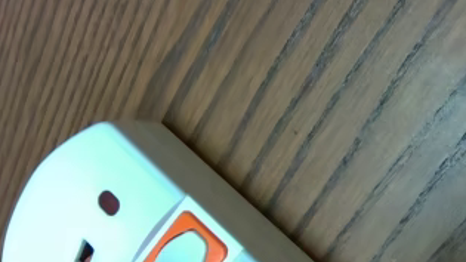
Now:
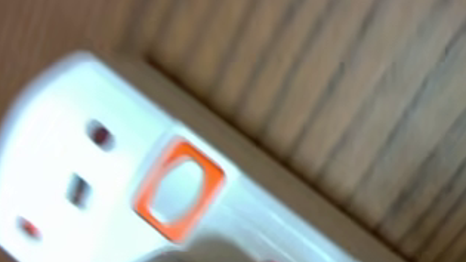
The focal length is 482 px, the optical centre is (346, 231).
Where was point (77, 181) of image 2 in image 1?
[86, 247]
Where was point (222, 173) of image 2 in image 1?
[226, 250]
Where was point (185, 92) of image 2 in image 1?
[201, 158]
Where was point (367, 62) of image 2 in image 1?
[382, 142]
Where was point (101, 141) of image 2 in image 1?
[111, 210]
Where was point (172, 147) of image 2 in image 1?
[179, 220]
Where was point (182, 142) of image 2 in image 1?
[189, 216]
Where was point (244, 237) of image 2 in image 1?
out of view
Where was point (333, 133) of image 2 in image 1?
[345, 212]
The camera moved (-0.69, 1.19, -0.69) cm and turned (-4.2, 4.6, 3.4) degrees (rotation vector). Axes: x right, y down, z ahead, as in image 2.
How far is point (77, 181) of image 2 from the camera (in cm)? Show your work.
Same point in image 1: (86, 247)
Lens distortion: small
With the camera's turn undone = (86, 247) rotated by (4.2, -4.6, -3.4) degrees = (34, 229)
Shift in y = 229 - 181 = 48 px
Pixels from centre = 229 - 231 = -2 px
Depth = (focal length * move down - pixels from centre * move ahead) / shift = (482 * 1.19 - (-2) * (-0.69)) / 48 = (573.58 - 1.38) / 48 = 572.2 / 48 = 11.9 cm
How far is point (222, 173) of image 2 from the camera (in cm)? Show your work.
Same point in image 1: (226, 250)
Lens distortion: small
With the camera's turn undone = (226, 250) rotated by (4.2, -4.6, -3.4) degrees = (184, 223)
Shift in y = 223 - 173 = 50 px
Pixels from centre = 223 - 231 = -8 px
Depth = (focal length * move down - pixels from centre * move ahead) / shift = (482 * 1.19 - (-8) * (-0.69)) / 50 = (573.58 - 5.52) / 50 = 568.06 / 50 = 11.4 cm
